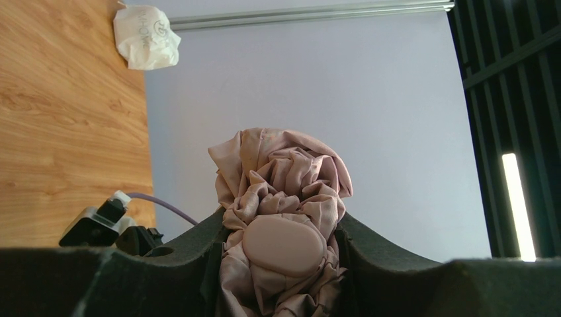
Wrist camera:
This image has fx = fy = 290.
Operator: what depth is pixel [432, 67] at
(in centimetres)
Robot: 86.5
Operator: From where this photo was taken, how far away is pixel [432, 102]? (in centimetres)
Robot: 85.3
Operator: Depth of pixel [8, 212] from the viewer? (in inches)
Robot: 12.6
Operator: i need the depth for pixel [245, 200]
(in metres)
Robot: 0.102
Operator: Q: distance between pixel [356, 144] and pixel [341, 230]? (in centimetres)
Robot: 76.0
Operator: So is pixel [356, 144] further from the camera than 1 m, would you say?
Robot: no
